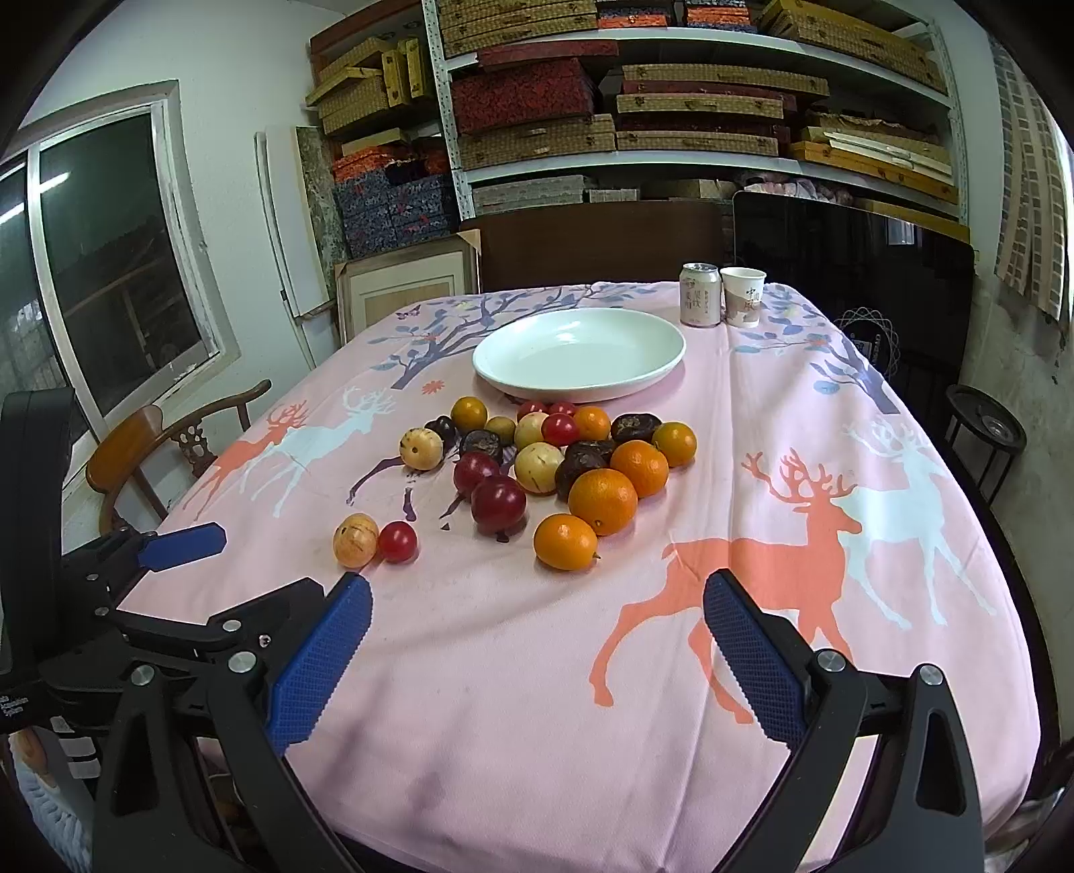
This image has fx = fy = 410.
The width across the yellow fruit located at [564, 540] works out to 4 cm.
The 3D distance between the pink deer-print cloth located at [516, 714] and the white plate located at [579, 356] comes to 43 cm.
